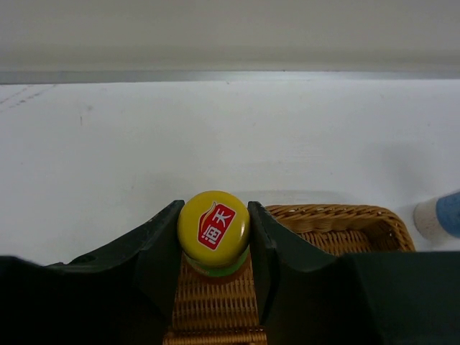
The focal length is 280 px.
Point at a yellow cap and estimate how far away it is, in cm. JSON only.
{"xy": [213, 223], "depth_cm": 12.0}
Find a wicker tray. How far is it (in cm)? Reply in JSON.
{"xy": [213, 314], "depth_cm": 32.6}
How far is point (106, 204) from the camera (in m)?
0.372
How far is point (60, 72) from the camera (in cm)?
43.7
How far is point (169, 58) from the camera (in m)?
0.437
